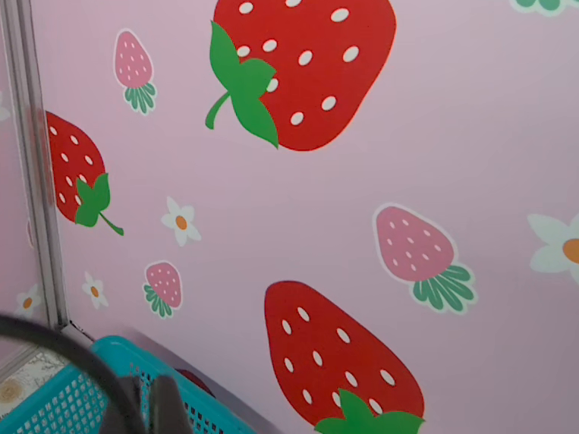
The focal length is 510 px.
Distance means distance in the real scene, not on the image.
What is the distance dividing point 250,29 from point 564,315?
1.067 ft

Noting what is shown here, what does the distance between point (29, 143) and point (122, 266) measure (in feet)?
0.742

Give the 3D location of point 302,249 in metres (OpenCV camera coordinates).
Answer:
(0.008, 0.028, 0.567)

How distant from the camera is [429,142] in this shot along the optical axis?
45.8cm

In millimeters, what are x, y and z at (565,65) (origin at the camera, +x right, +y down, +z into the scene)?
(177, -99, 392)

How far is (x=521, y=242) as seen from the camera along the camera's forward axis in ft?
1.508

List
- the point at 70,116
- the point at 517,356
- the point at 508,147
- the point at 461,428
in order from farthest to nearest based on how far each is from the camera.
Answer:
the point at 70,116 → the point at 461,428 → the point at 517,356 → the point at 508,147

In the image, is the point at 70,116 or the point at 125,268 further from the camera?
the point at 125,268

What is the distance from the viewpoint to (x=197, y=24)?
511 mm

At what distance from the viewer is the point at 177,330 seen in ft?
2.406

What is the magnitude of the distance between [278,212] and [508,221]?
0.665 feet

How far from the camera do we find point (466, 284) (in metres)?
0.498

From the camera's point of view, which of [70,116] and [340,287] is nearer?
[340,287]

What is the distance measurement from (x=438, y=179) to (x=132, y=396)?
0.411m

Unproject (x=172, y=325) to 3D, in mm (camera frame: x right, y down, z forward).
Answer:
(-167, 141, 734)

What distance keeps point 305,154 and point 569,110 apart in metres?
0.204

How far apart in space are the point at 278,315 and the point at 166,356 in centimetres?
24.0

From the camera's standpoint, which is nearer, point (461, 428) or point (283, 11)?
point (283, 11)

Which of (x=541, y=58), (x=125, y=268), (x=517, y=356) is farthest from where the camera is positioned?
(x=125, y=268)

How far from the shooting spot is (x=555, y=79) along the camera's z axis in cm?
39.8

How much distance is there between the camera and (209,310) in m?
0.682

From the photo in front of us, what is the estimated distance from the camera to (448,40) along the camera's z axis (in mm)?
416

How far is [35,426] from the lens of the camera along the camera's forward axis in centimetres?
62.2
